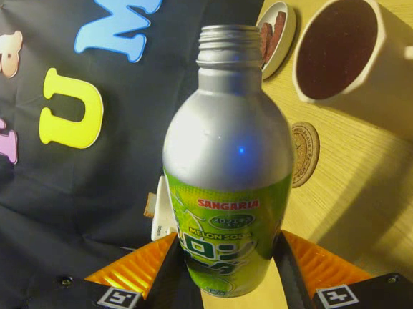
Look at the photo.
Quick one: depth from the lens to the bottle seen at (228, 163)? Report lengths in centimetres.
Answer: 8.4 centimetres or so.
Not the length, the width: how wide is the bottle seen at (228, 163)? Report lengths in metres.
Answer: Just about 0.055 metres.
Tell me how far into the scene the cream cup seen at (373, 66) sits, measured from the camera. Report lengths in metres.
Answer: I'd estimate 0.084 metres.
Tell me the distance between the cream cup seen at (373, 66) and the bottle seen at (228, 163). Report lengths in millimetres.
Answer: Around 79 millimetres.
